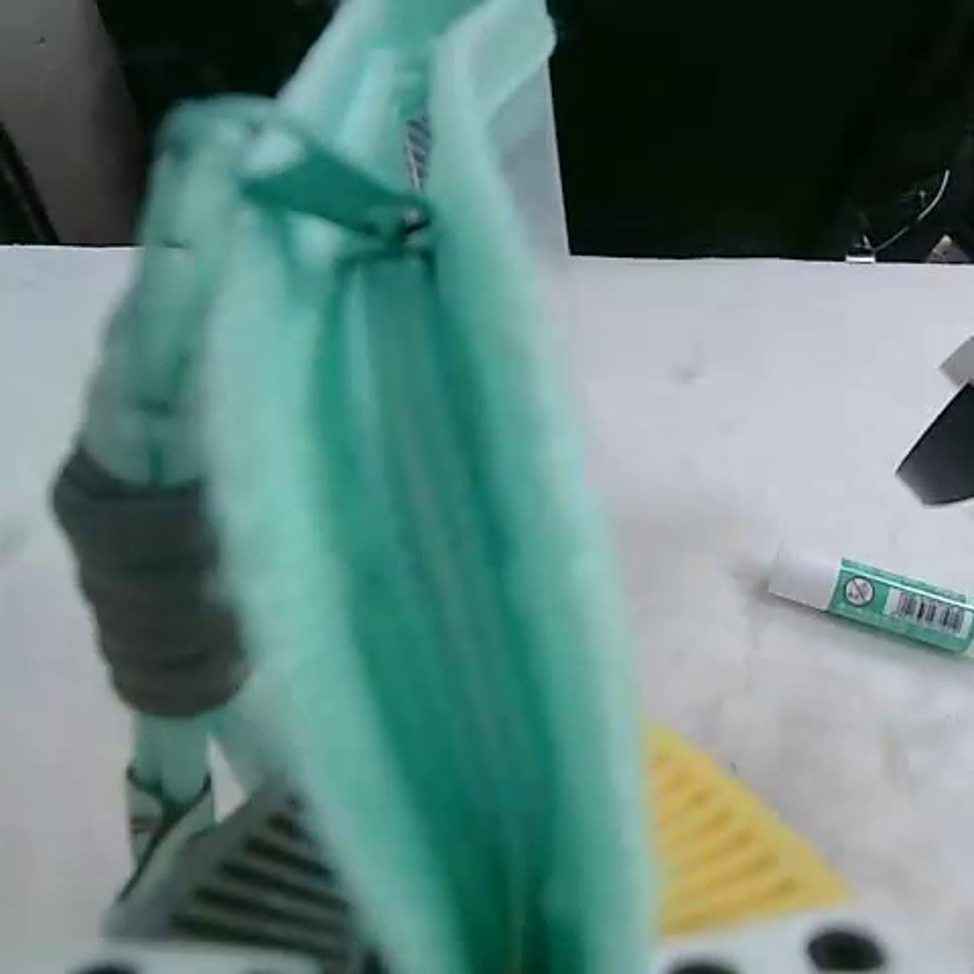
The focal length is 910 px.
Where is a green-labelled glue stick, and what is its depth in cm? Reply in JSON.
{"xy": [954, 623], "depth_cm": 31.5}
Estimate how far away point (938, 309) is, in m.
0.504
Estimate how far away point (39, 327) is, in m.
0.423
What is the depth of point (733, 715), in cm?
29.6
